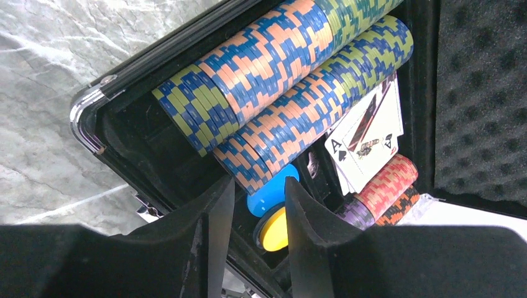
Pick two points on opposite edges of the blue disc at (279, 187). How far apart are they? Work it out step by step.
Real size ≈ 4.9 cm
Endpoints: (250, 211), (298, 173)
Size in the image = √((298 − 250)² + (211 − 173)²) = 61 px
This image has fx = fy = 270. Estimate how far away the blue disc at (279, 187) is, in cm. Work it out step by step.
Depth = focal length × real size ÷ size in the image = 270 × 4.9 ÷ 61 = 21.7 cm
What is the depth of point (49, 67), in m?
0.12
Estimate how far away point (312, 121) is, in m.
0.16
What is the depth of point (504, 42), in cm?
18.8
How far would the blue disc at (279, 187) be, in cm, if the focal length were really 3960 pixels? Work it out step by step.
Depth = focal length × real size ÷ size in the image = 3960 × 4.9 ÷ 61 = 318.1 cm
